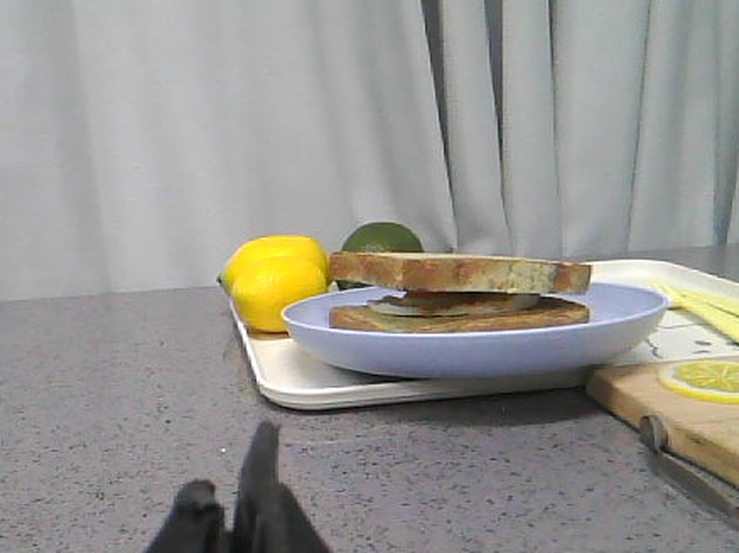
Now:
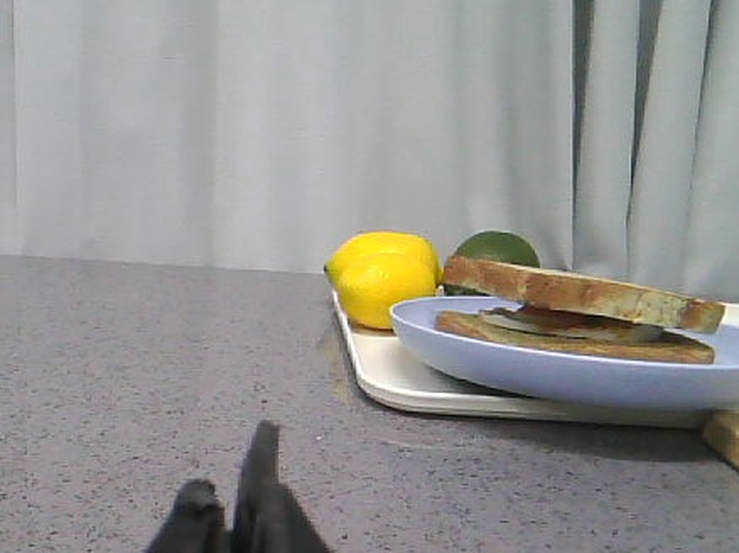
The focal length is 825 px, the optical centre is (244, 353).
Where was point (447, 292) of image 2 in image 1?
[340, 287]
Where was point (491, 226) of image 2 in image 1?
[374, 217]
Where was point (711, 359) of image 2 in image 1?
[586, 318]
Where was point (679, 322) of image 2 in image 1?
[551, 287]
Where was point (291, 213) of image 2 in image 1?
[181, 229]
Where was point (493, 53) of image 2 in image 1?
[352, 50]
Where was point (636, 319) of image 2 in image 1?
[510, 290]
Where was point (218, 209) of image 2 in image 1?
[108, 235]
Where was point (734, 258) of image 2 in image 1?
[606, 217]
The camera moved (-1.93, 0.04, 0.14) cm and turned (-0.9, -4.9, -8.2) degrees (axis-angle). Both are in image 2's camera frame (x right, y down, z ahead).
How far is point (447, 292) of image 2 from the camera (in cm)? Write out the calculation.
In image 1: (340, 287)
Lens distortion: small
Without the rotation = (340, 287) rotated by (0.9, 4.9, 8.2) degrees = (422, 293)
Shift in x = 422 − 447 = -25 px
Pixels from centre = 422 − 244 = 178 px
Depth = (focal length × move right − pixels from centre × move ahead) ÷ shift = (825 × (-1.93) − 178 × 0.14) ÷ (-25) = (-1592.25 − 24.92) ÷ (-25) = -1617.17 ÷ (-25) = 64.7 cm
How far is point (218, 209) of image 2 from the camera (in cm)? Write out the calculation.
In image 1: (108, 235)
Lens distortion: small
Without the rotation = (108, 235) rotated by (0.9, 4.9, 8.2) degrees = (198, 210)
Shift in x = 198 − 218 = -20 px
Pixels from centre = 198 − 244 = -46 px
Depth = (focal length × move right − pixels from centre × move ahead) ÷ shift = (825 × (-1.93) − (-46) × 0.14) ÷ (-20) = (-1592.25 − (-6.44)) ÷ (-20) = -1585.81 ÷ (-20) = 79.3 cm
